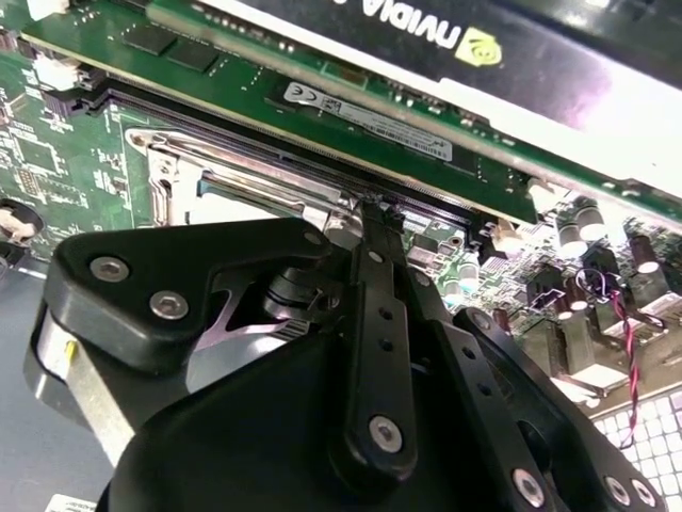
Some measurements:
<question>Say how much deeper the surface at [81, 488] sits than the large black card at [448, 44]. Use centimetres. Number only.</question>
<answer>14.1</answer>
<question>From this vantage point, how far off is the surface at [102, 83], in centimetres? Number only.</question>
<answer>13.4</answer>
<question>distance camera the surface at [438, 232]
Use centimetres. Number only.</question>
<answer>16.3</answer>
